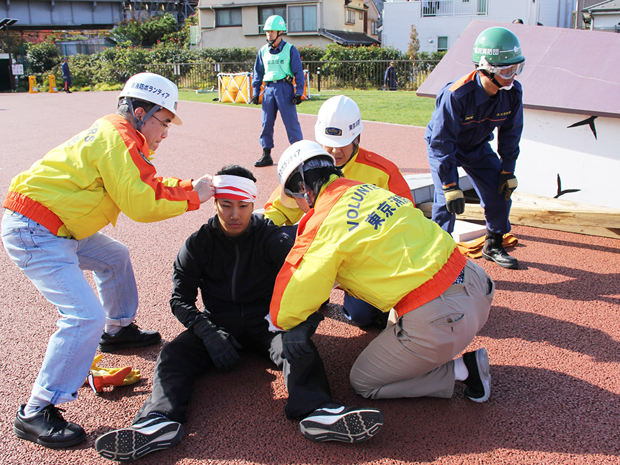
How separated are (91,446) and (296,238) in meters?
1.44

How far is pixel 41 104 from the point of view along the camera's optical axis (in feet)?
74.6

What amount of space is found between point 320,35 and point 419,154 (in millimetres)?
30496

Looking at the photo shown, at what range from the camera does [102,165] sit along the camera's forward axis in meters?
2.86

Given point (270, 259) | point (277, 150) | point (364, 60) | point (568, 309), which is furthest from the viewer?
point (364, 60)

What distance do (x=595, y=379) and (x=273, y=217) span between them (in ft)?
7.26

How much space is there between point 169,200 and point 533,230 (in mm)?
4398

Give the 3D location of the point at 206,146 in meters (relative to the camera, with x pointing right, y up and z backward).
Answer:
(-2.10, 1.74, -11.33)

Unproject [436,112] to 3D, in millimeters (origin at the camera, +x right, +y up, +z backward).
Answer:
(1060, 1003, -4729)

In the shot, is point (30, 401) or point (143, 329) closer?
point (30, 401)

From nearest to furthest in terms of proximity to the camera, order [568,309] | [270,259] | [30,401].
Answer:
[30,401] < [270,259] < [568,309]

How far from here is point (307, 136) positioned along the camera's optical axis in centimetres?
1217

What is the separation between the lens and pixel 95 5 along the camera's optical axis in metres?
45.9

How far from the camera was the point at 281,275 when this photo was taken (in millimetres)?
2795

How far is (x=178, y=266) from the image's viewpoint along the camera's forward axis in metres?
3.42

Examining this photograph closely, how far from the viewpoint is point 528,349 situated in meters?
3.67

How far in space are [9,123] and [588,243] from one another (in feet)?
52.1

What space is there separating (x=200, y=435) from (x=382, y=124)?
466 inches

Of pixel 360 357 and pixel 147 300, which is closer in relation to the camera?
pixel 360 357

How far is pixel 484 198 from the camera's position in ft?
17.0

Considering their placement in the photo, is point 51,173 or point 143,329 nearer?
point 51,173

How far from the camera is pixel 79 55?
43.7 meters

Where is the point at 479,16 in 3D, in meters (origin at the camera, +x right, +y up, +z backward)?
(10.66, 13.60, -35.65)
